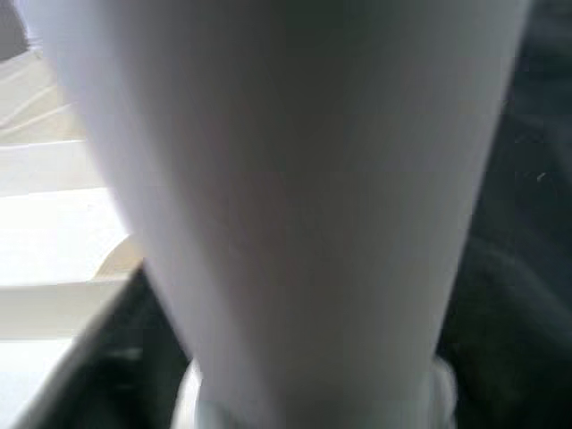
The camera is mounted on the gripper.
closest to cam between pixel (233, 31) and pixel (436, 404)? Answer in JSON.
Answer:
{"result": "pixel (233, 31)"}
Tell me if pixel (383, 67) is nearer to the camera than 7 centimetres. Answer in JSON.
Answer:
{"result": true}
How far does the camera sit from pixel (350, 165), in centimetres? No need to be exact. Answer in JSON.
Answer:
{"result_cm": 5}
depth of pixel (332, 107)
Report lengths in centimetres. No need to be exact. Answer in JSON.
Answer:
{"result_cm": 4}
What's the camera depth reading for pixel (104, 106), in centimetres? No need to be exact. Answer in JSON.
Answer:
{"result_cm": 4}
